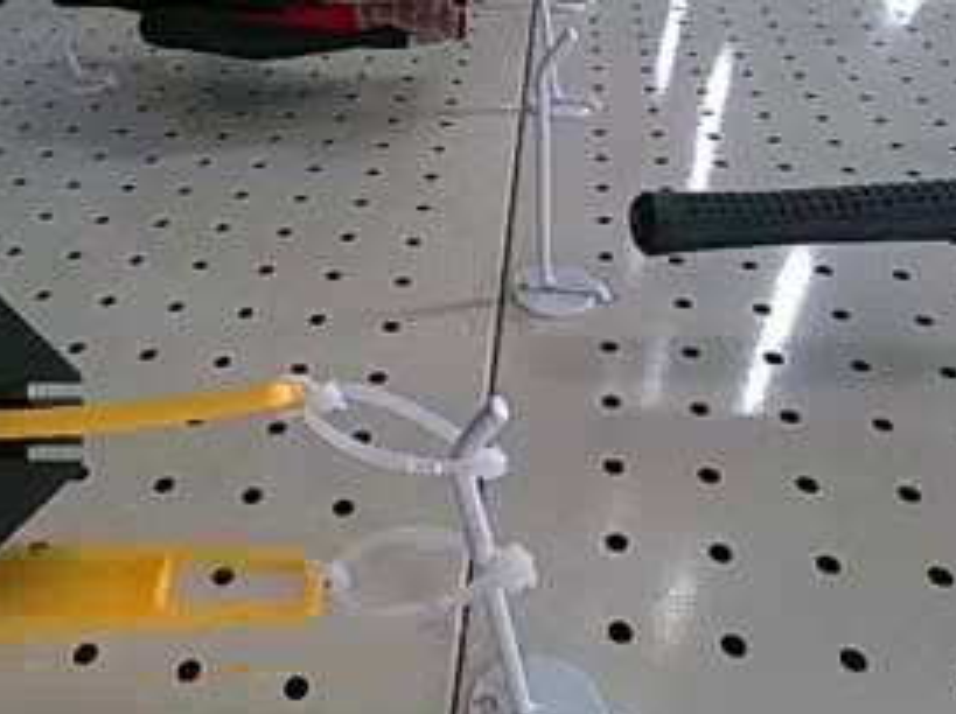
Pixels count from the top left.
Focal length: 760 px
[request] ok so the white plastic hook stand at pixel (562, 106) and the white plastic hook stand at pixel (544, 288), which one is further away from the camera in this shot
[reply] the white plastic hook stand at pixel (562, 106)
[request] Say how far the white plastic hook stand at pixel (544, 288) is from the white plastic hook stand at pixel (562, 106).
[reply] 0.176 m
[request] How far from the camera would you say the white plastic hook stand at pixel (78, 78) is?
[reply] 0.474 m
